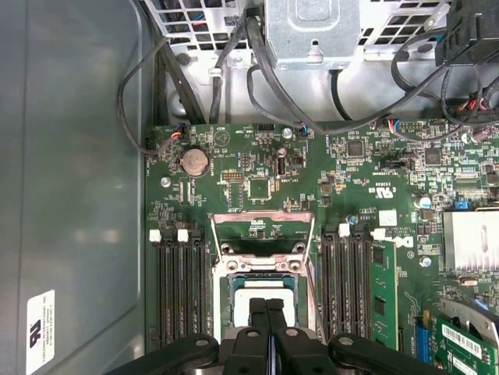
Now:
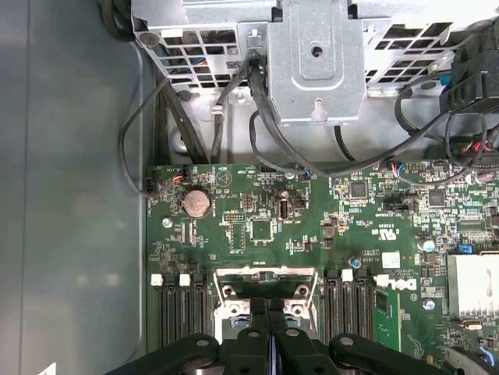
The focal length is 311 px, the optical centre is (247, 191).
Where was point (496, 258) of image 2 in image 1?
[492, 215]
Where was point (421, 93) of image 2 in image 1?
[418, 56]
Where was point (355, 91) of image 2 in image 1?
[350, 31]
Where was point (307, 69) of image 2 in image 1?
[303, 11]
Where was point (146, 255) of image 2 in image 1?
[144, 213]
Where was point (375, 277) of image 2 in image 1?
[372, 232]
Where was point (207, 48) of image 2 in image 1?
[205, 0]
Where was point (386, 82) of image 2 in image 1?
[383, 44]
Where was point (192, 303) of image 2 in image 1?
[190, 260]
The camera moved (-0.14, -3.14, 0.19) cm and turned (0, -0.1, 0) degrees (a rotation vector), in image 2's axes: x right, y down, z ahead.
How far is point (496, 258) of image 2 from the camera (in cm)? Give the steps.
In image 1: (492, 215)
Lens distortion: small
With the camera's turn undone = (492, 215) rotated by (0, 0.1, 0) degrees = (493, 215)
Shift in y = 215 − 258 = -43 px
Pixels from centre = 215 − 191 = 24 px
Depth = (focal length × move down − pixels from centre × move ahead) ÷ shift = (311 × (-3.14) − 24 × 0.19) ÷ (-43) = (-976.54 − 4.56) ÷ (-43) = -981.1 ÷ (-43) = 22.8 cm
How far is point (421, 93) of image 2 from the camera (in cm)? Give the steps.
In image 1: (418, 56)
Lens distortion: small
With the camera's turn undone = (418, 56) rotated by (0, 0.1, 0) degrees = (419, 56)
Shift in y = 56 − 93 = -37 px
Pixels from centre = 56 − 191 = -135 px
Depth = (focal length × move down − pixels from centre × move ahead) ÷ shift = (311 × (-3.14) − (-135) × 0.19) ÷ (-37) = (-976.54 − (-25.65)) ÷ (-37) = -950.89 ÷ (-37) = 25.7 cm
